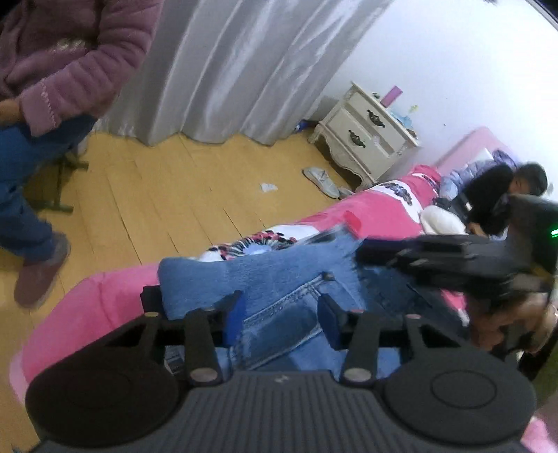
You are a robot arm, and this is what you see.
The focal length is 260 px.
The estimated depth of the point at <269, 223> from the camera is 1.071 meters.
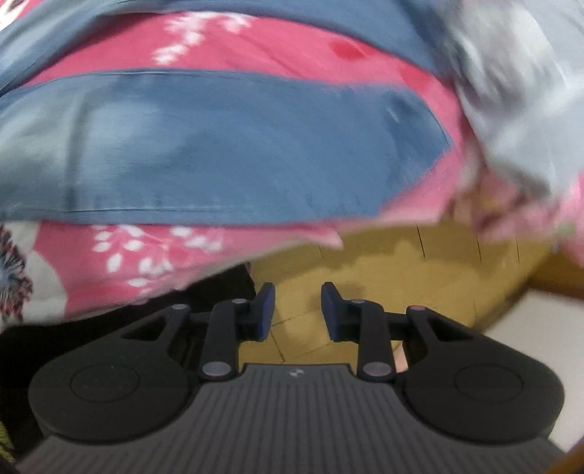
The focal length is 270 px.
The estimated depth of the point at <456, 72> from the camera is 0.236 meters.
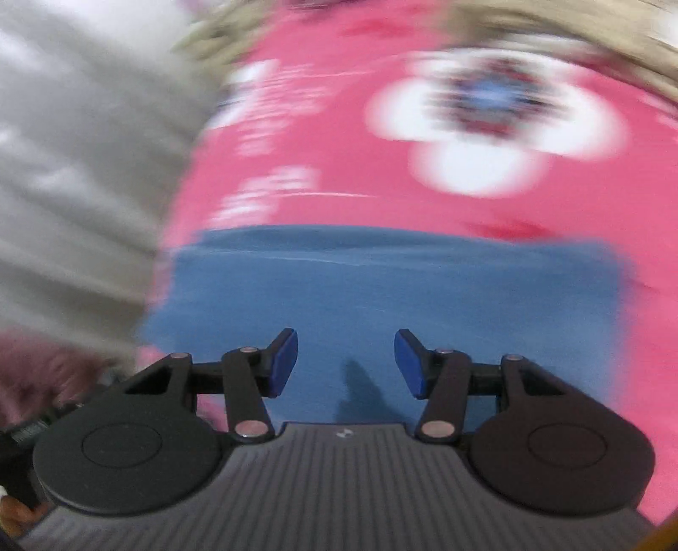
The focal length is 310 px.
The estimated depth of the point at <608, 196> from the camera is 0.175 meters.
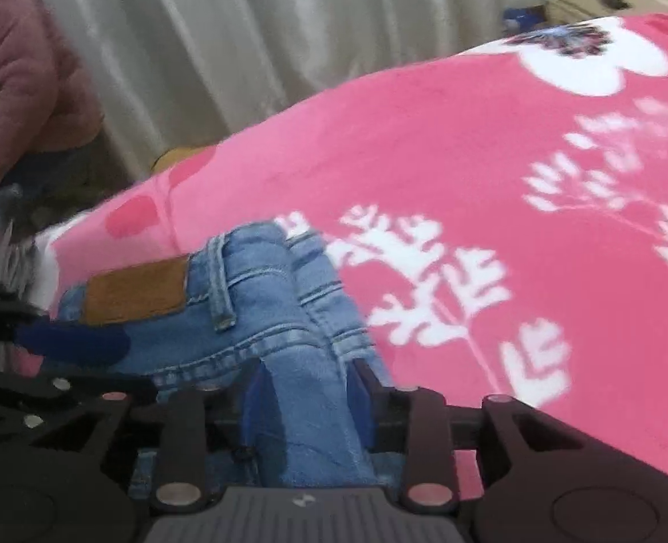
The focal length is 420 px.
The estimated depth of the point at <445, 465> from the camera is 0.066 meters.
